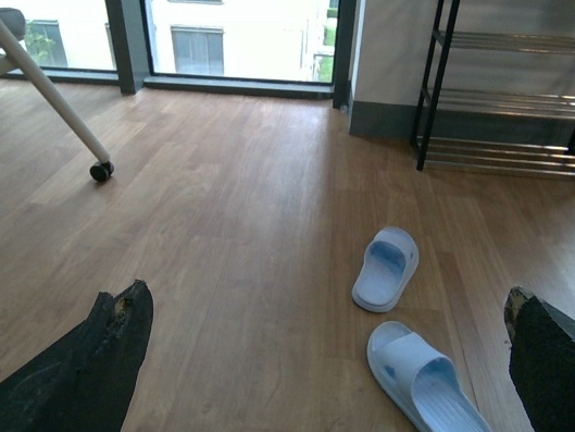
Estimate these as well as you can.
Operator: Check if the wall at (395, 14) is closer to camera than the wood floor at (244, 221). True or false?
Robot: False
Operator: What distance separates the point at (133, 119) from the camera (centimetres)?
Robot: 148.5
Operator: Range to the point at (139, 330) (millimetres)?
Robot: 91
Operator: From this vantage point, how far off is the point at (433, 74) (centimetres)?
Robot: 122.0
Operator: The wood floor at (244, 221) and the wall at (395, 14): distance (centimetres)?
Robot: 69.7
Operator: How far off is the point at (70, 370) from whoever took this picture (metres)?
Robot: 0.070
